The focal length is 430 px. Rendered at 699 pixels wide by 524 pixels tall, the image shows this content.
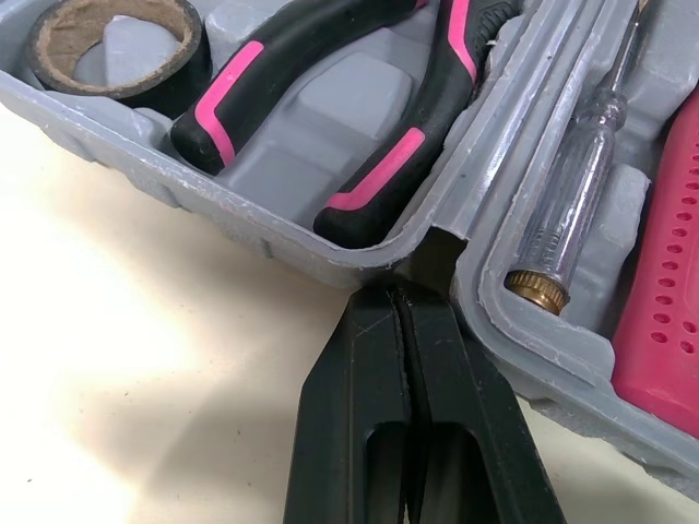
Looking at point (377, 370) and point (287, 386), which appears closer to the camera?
point (377, 370)

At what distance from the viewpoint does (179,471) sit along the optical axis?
8.4 centimetres

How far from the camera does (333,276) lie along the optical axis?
0.09m

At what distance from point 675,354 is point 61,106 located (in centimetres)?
13.3

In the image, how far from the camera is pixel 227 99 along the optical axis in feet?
0.33

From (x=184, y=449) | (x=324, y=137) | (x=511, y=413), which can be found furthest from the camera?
(x=324, y=137)

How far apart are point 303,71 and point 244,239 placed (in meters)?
0.05

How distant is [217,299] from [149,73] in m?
0.06

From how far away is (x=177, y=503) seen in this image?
8.1 cm

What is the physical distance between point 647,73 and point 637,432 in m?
0.10

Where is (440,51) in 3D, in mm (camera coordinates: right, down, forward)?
(23, -53, 109)

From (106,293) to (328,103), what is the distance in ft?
0.23

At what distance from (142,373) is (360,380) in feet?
0.18

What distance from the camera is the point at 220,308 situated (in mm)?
97

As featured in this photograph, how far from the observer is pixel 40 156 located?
0.349ft

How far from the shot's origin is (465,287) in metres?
0.08

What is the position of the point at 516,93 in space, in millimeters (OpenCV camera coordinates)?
(40, -40, 104)

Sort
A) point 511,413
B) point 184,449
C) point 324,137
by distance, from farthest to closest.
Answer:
point 324,137, point 184,449, point 511,413

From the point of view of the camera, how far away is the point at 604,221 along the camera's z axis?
102mm

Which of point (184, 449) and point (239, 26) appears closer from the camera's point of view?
point (184, 449)

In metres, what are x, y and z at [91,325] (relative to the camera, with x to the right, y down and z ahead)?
(-0.056, 0.014, 0.094)

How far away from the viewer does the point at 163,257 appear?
0.10 metres
